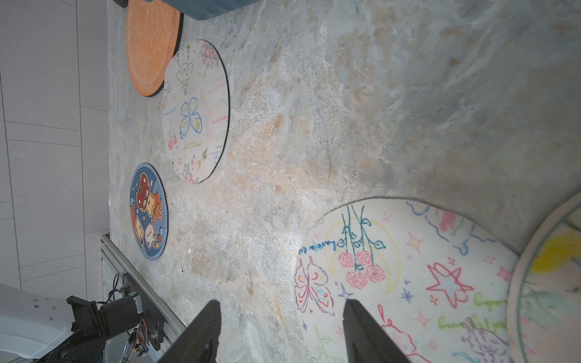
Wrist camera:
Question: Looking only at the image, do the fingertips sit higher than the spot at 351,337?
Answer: yes

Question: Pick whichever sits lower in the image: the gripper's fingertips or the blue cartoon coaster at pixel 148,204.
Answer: the gripper's fingertips

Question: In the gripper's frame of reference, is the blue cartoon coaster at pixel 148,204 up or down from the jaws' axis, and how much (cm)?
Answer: down: 12.1 cm

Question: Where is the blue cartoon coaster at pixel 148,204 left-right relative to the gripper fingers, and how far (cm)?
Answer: left: 27.6 cm

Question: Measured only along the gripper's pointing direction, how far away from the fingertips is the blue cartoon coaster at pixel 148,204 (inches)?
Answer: approx. 11.6 in

